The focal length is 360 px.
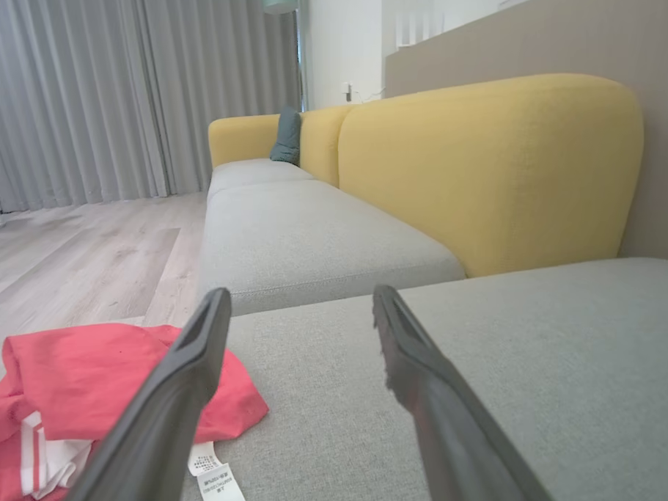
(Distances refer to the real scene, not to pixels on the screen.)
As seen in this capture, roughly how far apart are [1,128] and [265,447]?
4.182 meters

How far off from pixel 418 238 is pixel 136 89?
338.9 centimetres

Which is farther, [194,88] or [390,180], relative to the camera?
[194,88]

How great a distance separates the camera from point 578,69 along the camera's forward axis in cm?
88.5

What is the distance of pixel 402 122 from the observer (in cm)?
108.3

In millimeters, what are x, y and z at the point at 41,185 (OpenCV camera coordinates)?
(-2802, -636, 3161)

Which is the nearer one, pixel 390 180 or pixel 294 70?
pixel 390 180

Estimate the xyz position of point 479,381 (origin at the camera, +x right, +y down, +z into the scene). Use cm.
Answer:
(13.3, 12.1, 33.7)

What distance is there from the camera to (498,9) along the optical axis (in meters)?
1.453

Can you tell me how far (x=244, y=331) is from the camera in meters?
0.447

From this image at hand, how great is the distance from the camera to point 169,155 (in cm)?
343.3

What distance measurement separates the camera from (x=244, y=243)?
0.815 m

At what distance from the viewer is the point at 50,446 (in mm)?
230

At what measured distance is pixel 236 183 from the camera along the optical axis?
5.582ft

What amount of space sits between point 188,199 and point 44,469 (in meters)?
3.299

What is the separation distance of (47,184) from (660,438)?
424.6cm

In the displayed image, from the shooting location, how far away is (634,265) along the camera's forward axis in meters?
0.634

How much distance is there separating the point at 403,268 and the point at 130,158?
3.455 metres

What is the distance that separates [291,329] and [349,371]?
0.113 metres

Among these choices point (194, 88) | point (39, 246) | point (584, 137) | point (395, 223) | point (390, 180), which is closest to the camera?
point (584, 137)

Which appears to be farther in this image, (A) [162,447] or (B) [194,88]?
(B) [194,88]

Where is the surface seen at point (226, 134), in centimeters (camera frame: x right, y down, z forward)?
(-82.0, -88.7, 271.1)

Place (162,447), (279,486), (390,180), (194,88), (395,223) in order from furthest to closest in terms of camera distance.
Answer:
(194,88), (390,180), (395,223), (279,486), (162,447)
